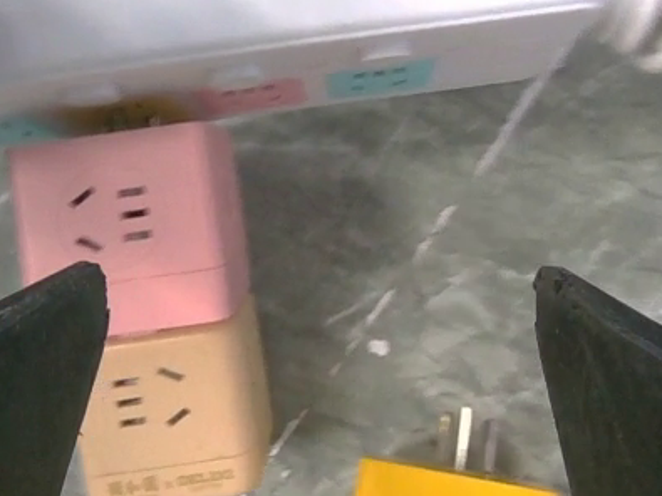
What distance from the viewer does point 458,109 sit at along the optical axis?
28.4 cm

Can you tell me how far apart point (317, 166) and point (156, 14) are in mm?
120

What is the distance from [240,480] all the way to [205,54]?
0.132 metres

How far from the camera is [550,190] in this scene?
273mm

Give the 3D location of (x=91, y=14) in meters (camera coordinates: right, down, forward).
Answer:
(-0.063, -0.061, 0.187)

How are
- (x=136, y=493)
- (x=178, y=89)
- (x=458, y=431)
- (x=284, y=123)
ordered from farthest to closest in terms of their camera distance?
(x=284, y=123), (x=458, y=431), (x=136, y=493), (x=178, y=89)

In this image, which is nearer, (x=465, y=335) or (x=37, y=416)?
(x=37, y=416)

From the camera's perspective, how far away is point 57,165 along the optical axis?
21.1cm

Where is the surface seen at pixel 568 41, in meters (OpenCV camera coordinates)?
(0.071, -0.061, 0.210)

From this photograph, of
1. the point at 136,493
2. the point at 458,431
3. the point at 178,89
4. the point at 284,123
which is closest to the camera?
the point at 178,89

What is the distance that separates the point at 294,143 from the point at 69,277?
0.176 m

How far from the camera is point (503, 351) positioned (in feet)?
0.893

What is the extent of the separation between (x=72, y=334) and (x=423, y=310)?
0.169m

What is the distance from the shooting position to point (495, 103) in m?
0.281

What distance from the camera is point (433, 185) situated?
28.4cm

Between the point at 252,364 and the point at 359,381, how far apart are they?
0.059 m

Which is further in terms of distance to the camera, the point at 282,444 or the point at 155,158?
the point at 282,444

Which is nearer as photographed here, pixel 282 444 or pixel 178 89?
pixel 178 89

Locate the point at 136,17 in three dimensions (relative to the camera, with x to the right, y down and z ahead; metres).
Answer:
(-0.051, -0.060, 0.187)

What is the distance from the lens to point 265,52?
19.2 cm

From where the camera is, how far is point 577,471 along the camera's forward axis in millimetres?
123

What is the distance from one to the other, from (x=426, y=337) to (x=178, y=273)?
10.8 centimetres

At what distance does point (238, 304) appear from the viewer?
0.736ft
